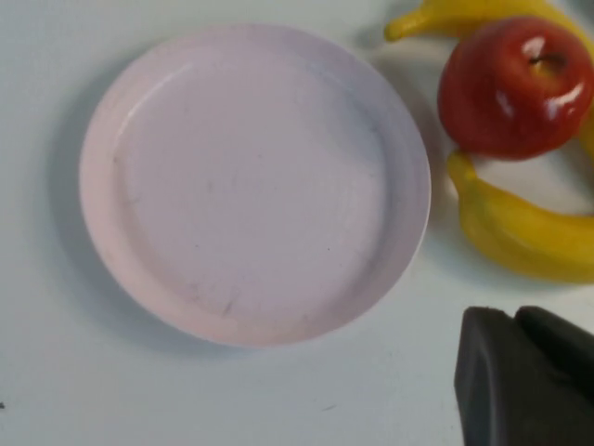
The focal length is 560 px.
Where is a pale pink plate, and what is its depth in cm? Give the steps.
Pixel: (254, 167)
Endpoints: (92, 237), (418, 133)
Size in the image = sqrt((418 - 92)**2 + (237 - 133)**2) = 342 px
Actual size ~ 18.5 cm
Depth = focal length * actual size / size in the image = 560 * 18.5 / 342 = 30.3 cm
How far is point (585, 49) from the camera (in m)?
0.284
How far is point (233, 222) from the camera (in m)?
0.306
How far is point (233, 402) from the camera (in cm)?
28.3
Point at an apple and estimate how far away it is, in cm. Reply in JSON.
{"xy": [516, 85], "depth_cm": 27.6}
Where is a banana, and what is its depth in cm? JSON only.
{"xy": [448, 18], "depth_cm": 34.1}
